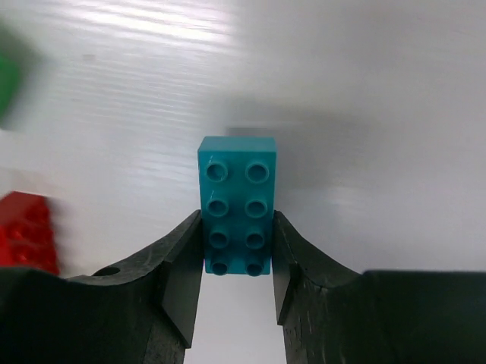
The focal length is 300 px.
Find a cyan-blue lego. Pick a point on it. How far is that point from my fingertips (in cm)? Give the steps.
Where the fingertips would meet: pixel (237, 218), depth ≈ 14.9 cm
Cyan-blue lego: pixel (237, 166), depth ≈ 11.6 cm
Forward = object depth − fingertip depth = 11.6 − 14.9 = -3.3 cm
Right of the fingertips ≈ 0.1 cm
Down from the fingertips ≈ -2.4 cm
Straight-line distance = √(forward² + right² + down²) = √((-3.3)² + 0.1² + (-2.4)²) = 4.1 cm
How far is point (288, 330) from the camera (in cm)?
8.1
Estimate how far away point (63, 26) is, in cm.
12.9
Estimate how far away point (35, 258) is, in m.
0.16
